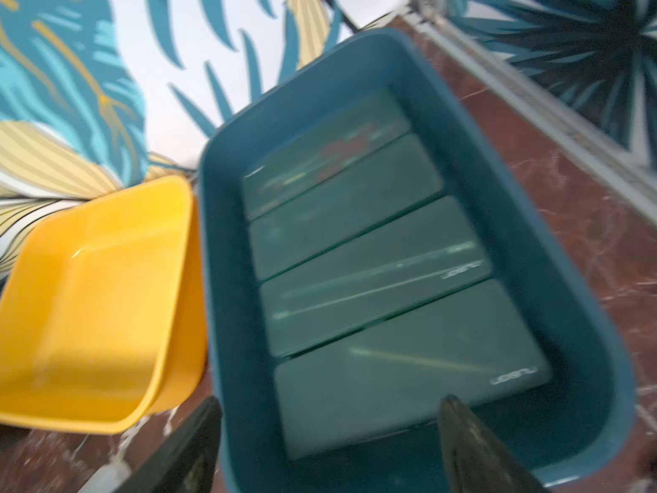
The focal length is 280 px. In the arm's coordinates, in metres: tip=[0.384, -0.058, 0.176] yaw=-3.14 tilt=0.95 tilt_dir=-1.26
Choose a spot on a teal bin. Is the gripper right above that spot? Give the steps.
Teal bin: pixel (562, 425)
Going straight down, the gripper lands at: (399, 397)
Gap right in the picture ≈ 0.091 m
Gap up in the picture ≈ -0.010 m
Picture right, in the arm's axes = (cos(yaw), sin(yaw)) = (cos(-3.14), sin(-3.14)) = (-1.000, -0.002)
Picture up, in the arm's axes = (-sin(yaw), cos(yaw)) = (0.002, -1.000)
Move = gap right · picture right + gap up · picture up = 0.091 · (-1.000, -0.002) + (-0.010) · (0.002, -1.000) = (-0.091, 0.010) m
Target = tip + move = (0.384, -0.058) + (-0.091, 0.010) = (0.293, -0.048) m
Length of the move = √((-0.091)² + 0.010²) = 0.092 m
Lined up (within 0.02 m)? 0.092 ≥ 0.02, so no
